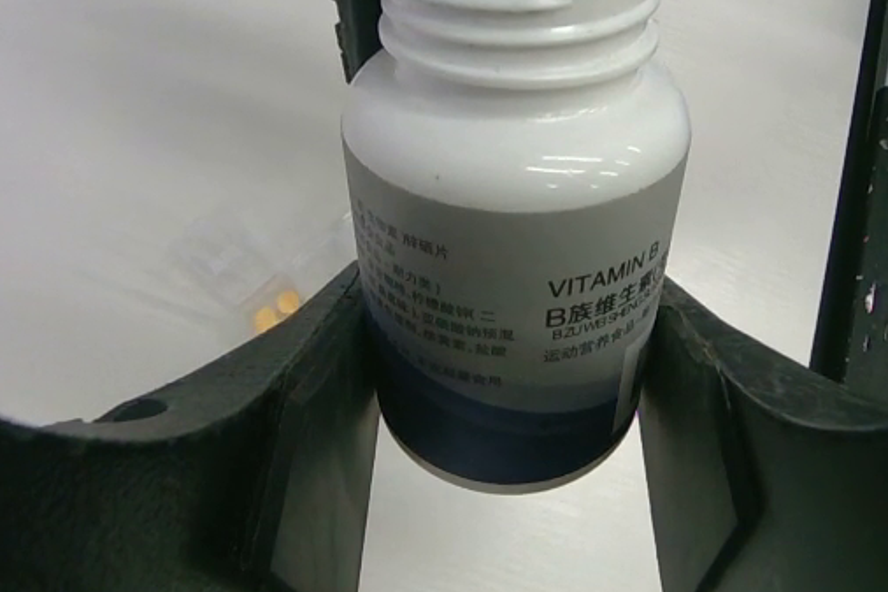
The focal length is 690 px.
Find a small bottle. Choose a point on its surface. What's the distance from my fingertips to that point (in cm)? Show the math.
Where the fingertips would meet: pixel (508, 281), depth ≈ 14.9 cm
Small bottle: pixel (516, 130), depth ≈ 8.3 cm
Forward = object depth - fingertip depth = 8.3 - 14.9 = -6.6 cm
Right of the fingertips ≈ 0.2 cm
Down from the fingertips ≈ -2.6 cm
Distance = √(forward² + right² + down²) = √((-6.6)² + 0.2² + (-2.6)²) = 7.1 cm
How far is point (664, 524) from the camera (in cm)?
11.0
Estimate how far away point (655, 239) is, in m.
0.10
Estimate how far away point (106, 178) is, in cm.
31.7
